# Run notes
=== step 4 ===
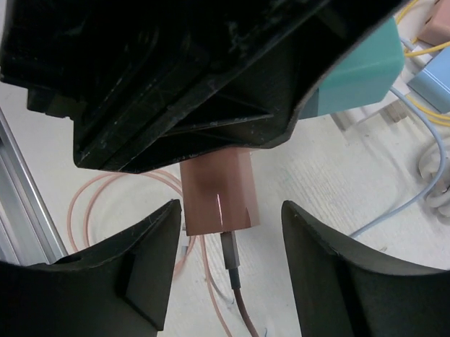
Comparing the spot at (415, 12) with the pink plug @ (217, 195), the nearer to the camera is the pink plug @ (217, 195).
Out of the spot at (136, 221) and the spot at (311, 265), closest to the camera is the spot at (311, 265).
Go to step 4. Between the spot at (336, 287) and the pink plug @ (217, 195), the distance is 6.0 centimeters.
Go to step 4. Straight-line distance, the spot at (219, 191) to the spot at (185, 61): 8.1 centimeters.
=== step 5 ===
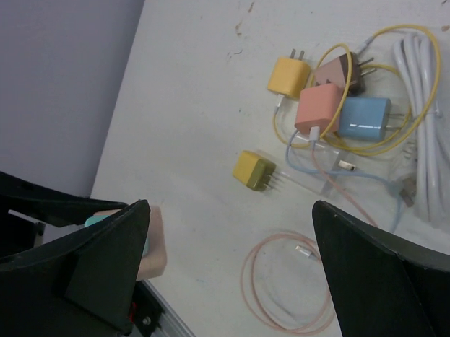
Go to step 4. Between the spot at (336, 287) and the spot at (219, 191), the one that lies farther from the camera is the spot at (219, 191).
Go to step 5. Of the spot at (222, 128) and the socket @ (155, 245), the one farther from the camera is the spot at (222, 128).
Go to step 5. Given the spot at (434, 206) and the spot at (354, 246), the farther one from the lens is the spot at (434, 206).
